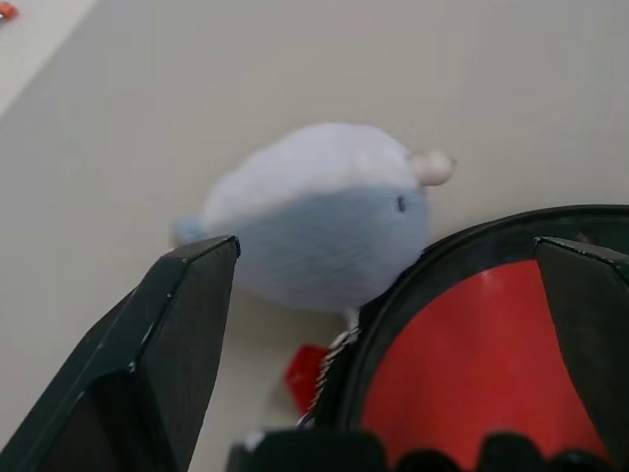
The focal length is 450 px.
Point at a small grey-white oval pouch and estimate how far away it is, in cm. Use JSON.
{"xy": [322, 212], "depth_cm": 14.4}
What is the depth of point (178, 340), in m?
0.068
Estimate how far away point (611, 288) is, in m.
0.076
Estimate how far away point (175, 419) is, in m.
0.067
